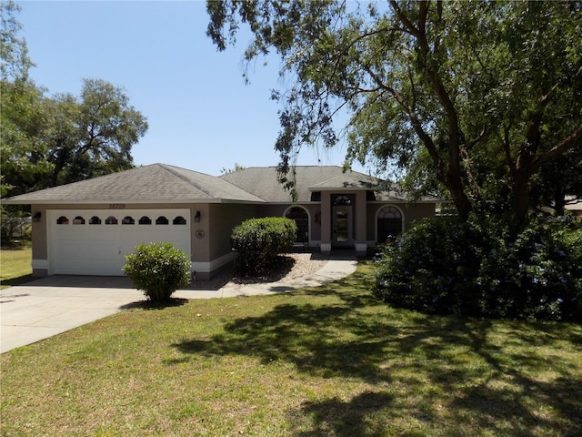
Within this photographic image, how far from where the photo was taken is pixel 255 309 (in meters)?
8.78

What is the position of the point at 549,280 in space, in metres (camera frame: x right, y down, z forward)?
(5.40, 1.30, 7.69)

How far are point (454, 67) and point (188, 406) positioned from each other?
34.2 feet

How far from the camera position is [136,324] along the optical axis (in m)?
7.45

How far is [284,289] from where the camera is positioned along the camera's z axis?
11.3 metres

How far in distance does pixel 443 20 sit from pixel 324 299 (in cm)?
711

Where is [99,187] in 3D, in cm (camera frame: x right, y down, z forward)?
(-708, -116, 1363)

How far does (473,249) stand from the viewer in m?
8.69

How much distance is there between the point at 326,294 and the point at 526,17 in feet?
24.9

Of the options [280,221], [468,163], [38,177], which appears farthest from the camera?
[38,177]

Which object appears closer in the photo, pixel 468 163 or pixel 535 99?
pixel 535 99

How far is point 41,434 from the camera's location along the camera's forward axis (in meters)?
3.53

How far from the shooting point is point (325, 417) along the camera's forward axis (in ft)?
12.3

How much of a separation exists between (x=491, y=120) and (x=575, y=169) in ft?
54.3

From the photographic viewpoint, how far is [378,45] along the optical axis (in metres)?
9.68

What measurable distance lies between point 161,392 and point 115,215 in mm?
10204

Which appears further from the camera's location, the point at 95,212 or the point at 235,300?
the point at 95,212

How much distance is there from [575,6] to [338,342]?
713cm

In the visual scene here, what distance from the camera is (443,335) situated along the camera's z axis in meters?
6.54

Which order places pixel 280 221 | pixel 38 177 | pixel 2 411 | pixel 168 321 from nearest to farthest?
pixel 2 411 → pixel 168 321 → pixel 280 221 → pixel 38 177

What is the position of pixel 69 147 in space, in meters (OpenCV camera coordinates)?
(-17.49, -5.64, 29.11)

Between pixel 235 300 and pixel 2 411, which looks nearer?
pixel 2 411

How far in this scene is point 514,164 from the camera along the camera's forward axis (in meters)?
11.1
